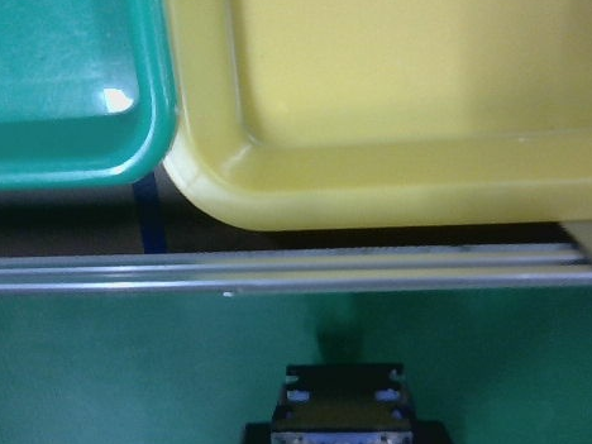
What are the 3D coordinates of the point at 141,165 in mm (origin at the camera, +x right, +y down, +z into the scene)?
(-52, -19, 198)

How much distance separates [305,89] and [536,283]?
0.105 meters

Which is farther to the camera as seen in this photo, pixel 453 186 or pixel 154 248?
pixel 154 248

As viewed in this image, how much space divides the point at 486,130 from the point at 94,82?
14.3 cm

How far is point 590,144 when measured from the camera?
0.658ft

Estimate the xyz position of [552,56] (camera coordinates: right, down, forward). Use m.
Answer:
(0.086, -0.056, 0.200)

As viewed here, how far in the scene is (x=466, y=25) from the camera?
0.200m

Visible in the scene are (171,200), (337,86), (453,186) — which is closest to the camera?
(453,186)

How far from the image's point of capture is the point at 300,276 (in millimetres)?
169

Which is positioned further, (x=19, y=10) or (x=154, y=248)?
(x=154, y=248)

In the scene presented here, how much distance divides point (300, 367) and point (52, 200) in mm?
131

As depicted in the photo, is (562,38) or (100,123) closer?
(562,38)

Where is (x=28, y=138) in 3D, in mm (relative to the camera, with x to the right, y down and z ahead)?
(-100, -31, 221)

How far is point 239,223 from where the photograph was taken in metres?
0.203

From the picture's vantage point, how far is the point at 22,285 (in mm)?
179

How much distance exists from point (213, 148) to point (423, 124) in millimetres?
75

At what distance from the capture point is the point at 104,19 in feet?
0.692

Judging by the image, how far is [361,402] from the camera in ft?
0.530

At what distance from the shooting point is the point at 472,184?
0.625 feet

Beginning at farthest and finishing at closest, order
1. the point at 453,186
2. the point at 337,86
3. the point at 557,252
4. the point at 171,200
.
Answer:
the point at 171,200 → the point at 337,86 → the point at 453,186 → the point at 557,252

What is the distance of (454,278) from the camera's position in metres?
0.160

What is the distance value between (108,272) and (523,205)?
134mm

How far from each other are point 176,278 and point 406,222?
77 millimetres
